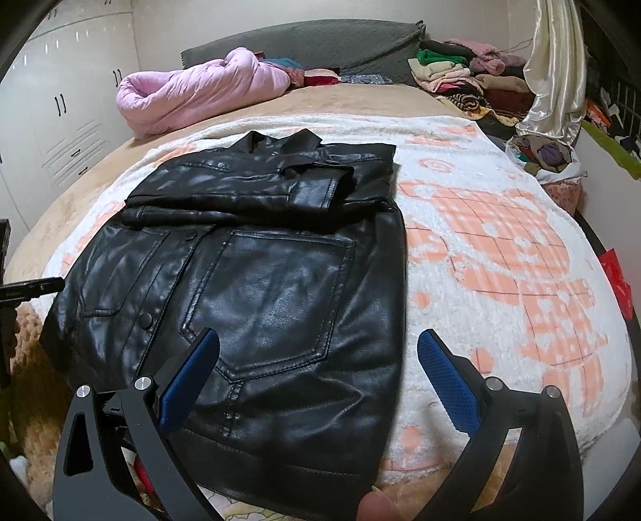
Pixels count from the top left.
How far does the camera sit from the glossy black leather jacket located at <276, 288> in inches? Digits only. 8.2
Find the depth of the fluffy white-and-peach patterned blanket located at <500, 256>. [inches] Digits only. 8.6
Guess how far the rolled pink quilt located at <200, 90> is from the lens. [inches] Digits only. 31.9
Pick the farther one: the point at <301, 269> or the point at <162, 127>. point at <162, 127>
Does the point at <243, 240> appear closer to the camera than the point at <428, 299> in this picture? no
